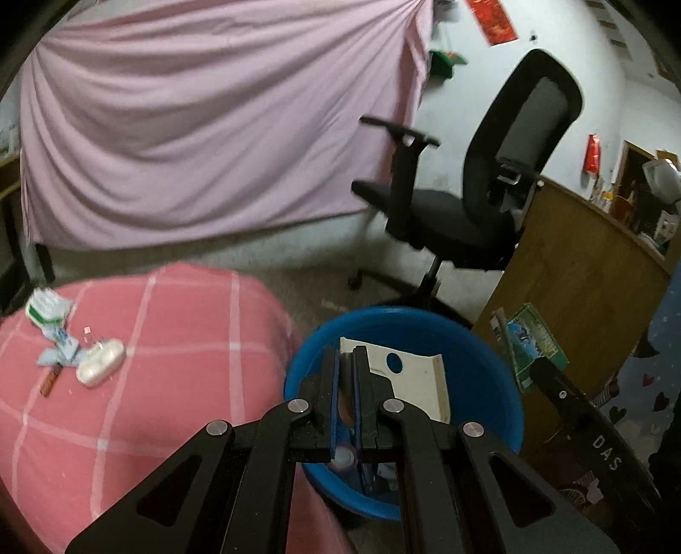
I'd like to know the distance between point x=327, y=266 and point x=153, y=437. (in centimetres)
115.4
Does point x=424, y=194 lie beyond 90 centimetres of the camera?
no
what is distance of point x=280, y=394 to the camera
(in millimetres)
195
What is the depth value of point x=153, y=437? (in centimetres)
11.5
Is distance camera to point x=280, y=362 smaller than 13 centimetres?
no
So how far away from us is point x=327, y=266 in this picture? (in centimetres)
125.1
